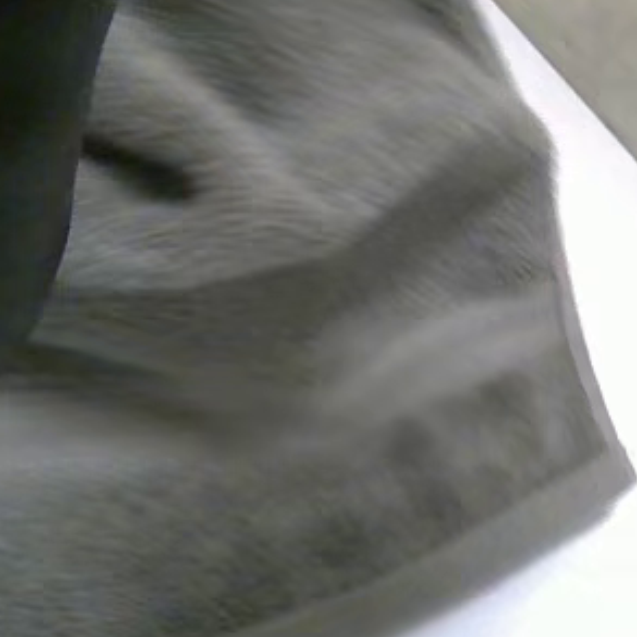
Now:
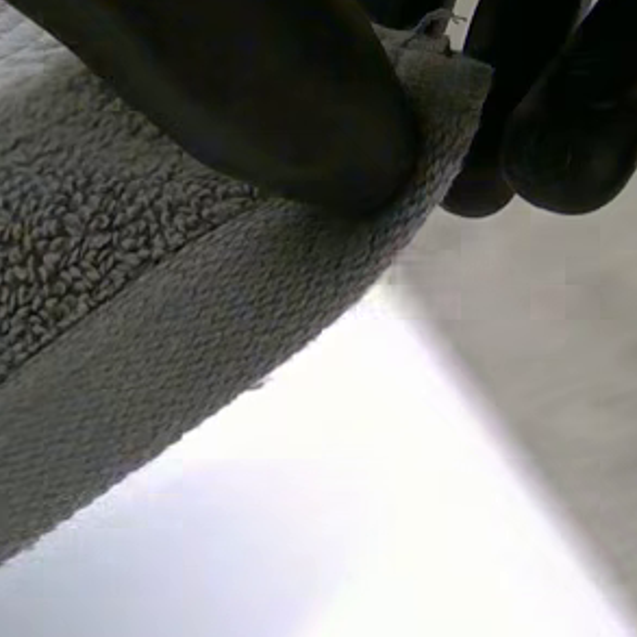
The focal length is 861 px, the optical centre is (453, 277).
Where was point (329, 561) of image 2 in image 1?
out of view
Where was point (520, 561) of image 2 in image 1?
out of view
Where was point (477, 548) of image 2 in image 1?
out of view
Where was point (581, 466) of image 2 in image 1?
out of view
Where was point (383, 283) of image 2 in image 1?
out of view
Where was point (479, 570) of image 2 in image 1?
out of view
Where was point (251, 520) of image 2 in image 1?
out of view
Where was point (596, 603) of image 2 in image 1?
out of view
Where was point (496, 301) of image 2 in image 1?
out of view
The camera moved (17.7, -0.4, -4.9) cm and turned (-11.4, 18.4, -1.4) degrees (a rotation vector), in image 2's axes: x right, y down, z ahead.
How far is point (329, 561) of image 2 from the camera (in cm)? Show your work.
Same point in image 1: out of view, so can't triangulate
Depth ≈ 55.3 cm
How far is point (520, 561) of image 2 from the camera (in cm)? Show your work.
Same point in image 1: out of view, so can't triangulate
Depth ≈ 70.1 cm
